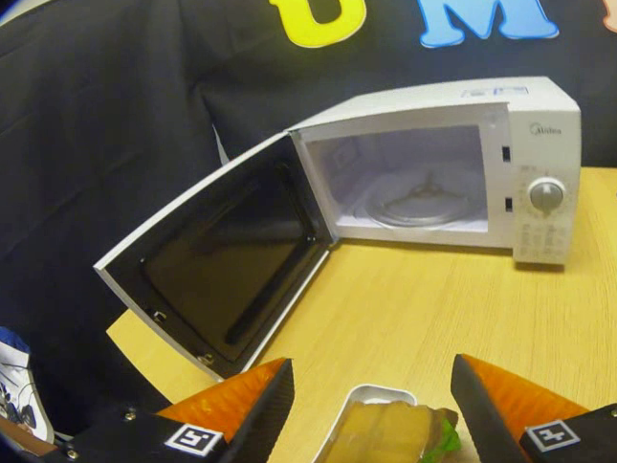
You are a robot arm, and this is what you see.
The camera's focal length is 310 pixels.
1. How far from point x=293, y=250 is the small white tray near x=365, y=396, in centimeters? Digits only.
26.4
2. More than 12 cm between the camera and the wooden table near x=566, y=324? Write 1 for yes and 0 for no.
1
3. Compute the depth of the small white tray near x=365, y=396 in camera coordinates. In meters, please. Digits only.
0.280
